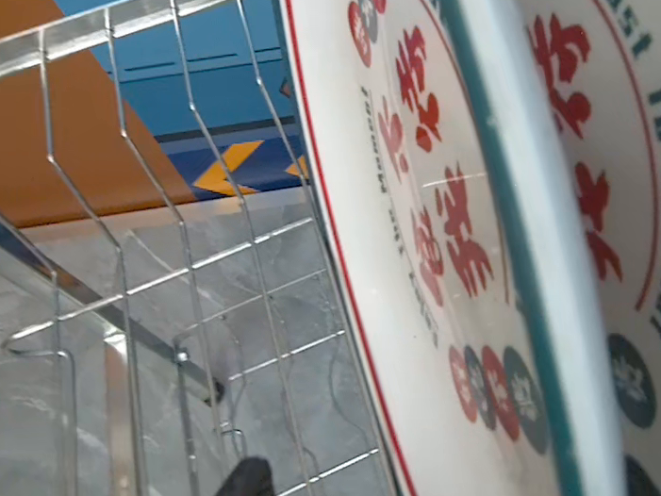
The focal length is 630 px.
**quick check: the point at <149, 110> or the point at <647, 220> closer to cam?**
the point at <647, 220>

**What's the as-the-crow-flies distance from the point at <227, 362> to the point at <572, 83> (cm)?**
45.6 cm

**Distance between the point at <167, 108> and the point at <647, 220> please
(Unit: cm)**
45.8 cm

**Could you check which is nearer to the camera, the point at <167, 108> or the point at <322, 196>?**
the point at <322, 196>

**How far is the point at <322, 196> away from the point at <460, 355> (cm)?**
8.0 cm

